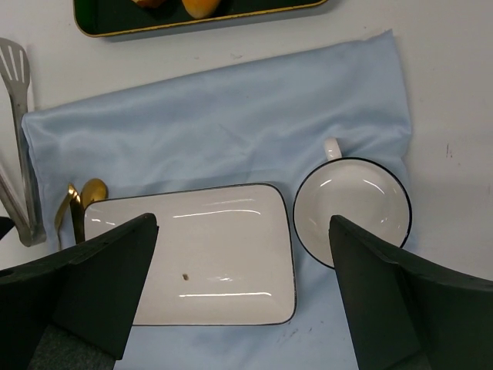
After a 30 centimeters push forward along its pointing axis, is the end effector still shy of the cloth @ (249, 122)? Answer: No
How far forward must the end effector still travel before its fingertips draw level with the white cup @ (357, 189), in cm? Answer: 11.3
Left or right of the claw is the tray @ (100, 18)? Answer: left
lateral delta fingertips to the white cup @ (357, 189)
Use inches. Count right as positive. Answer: 4.4
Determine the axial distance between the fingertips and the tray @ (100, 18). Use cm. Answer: 31.5
